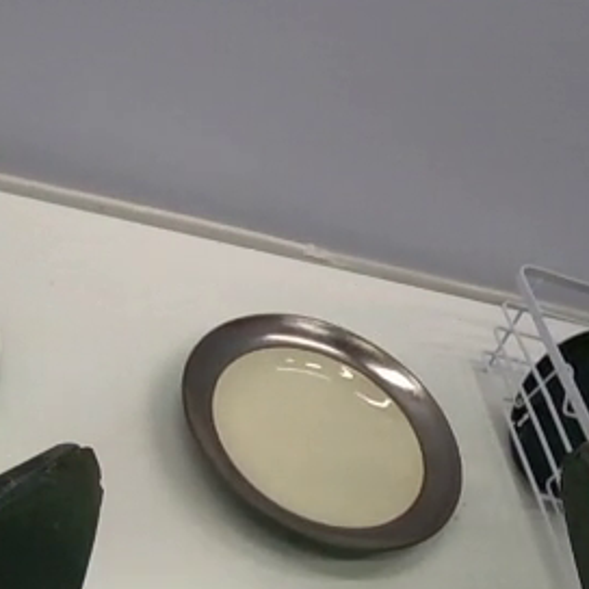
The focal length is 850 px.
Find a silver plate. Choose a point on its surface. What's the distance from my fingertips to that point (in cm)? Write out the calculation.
Where the fingertips would meet: at (329, 457), depth ≈ 14.9 cm
Silver plate: at (239, 336), depth ≈ 64.6 cm
Forward = object depth − fingertip depth = 64.6 − 14.9 = 49.7 cm
Right of the fingertips ≈ -8.9 cm
Down from the fingertips ≈ -3.8 cm
Total distance = √(forward² + right² + down²) = √(49.7² + (-8.9)² + (-3.8)²) = 50.6 cm
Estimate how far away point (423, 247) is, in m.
0.892
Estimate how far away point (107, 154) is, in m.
0.726
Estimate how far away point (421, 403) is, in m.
0.688
